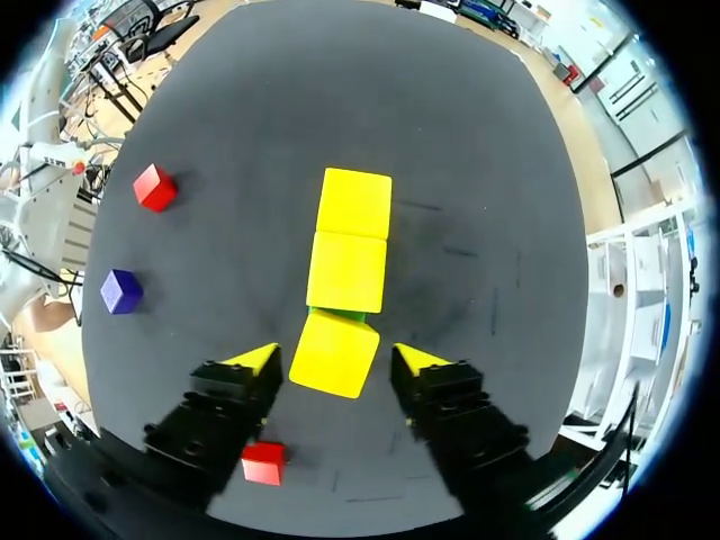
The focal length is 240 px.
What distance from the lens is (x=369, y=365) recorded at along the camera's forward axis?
3.50 inches

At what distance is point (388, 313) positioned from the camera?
179 millimetres

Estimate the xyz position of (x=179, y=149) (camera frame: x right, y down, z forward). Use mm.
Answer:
(-177, -121, 187)

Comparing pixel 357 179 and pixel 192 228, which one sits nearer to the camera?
pixel 357 179

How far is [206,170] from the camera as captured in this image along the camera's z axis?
7.31 inches

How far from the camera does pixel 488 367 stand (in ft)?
0.583

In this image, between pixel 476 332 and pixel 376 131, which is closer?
pixel 476 332

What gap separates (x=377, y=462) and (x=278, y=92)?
0.383 m

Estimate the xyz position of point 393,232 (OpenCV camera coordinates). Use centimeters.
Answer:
(3.9, -2.4, 18.9)

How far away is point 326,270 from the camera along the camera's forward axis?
9.3 centimetres

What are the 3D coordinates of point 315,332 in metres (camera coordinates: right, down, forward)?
(-0.011, 0.027, 0.089)

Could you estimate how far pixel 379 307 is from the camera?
9.2cm

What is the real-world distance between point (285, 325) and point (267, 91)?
0.791ft

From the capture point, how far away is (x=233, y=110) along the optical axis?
19.6 centimetres

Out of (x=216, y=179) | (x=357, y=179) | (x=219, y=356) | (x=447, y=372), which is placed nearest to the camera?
(x=447, y=372)

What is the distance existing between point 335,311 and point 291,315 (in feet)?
0.289

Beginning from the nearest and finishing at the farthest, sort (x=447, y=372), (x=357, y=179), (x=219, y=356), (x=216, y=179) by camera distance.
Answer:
(x=447, y=372)
(x=357, y=179)
(x=219, y=356)
(x=216, y=179)

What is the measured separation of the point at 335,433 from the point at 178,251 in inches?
8.19

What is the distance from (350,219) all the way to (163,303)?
187mm

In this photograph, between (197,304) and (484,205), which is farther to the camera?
(484,205)

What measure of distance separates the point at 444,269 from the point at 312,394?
5.84 inches

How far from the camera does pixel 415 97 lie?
0.696ft

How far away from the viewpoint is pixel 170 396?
153 millimetres
